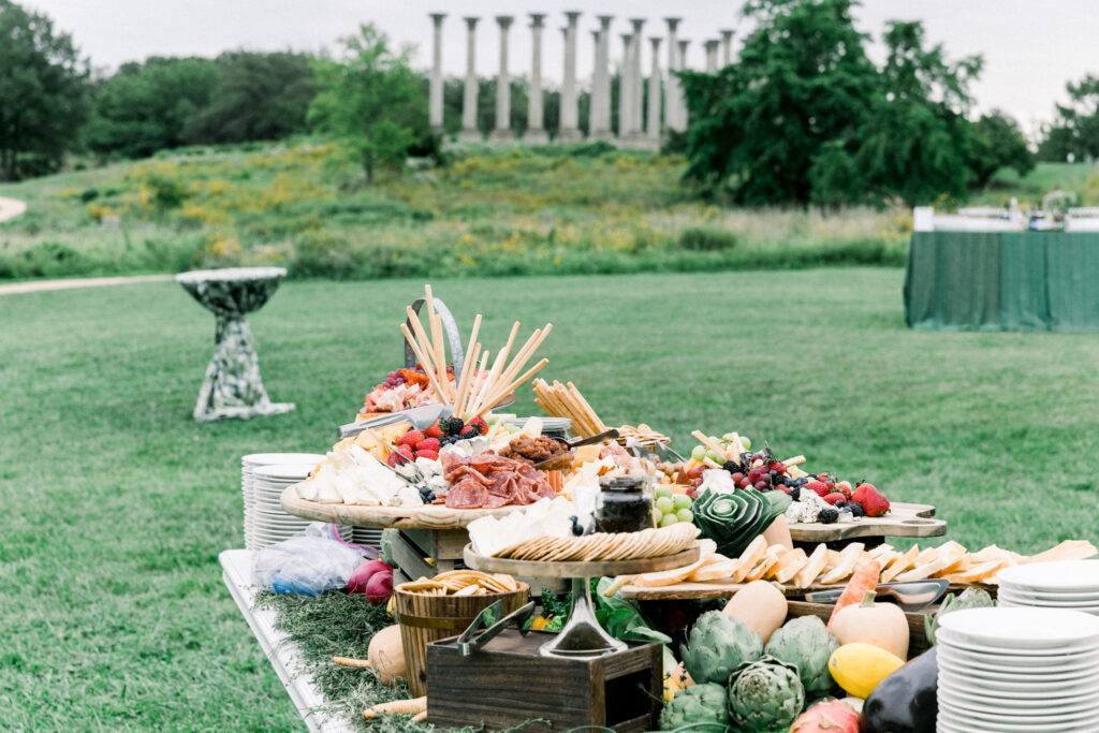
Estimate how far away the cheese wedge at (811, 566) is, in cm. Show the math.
Edges: (827, 547), (796, 587)
Physical size: about 11.7 cm
Size in pixels = sqrt((827 - 796)^2 + (587 - 547)^2) = 51 px
Focal length: about 1240 px
Distance from the camera = focal length * physical size / size in pixels = 1240 * 11.7 / 51 = 284.5 cm
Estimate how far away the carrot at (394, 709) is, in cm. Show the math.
Edges: (362, 712), (427, 710)
Physical size: about 13.8 cm
Size in pixels = sqrt((427 - 362)^2 + (712 - 710)^2) = 65 px
Distance from the camera = focal length * physical size / size in pixels = 1240 * 13.8 / 65 = 263.3 cm
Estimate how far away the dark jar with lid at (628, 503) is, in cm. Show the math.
Edges: (596, 503), (652, 503)
Physical size: about 11.4 cm
Size in pixels = 652 - 596 = 56 px
Distance from the camera = focal length * physical size / size in pixels = 1240 * 11.4 / 56 = 252.4 cm
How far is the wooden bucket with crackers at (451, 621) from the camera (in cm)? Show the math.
Edges: (393, 599), (528, 599)
Physical size: about 29.4 cm
Size in pixels = 528 - 393 = 135 px
Distance from the camera = focal length * physical size / size in pixels = 1240 * 29.4 / 135 = 270.0 cm
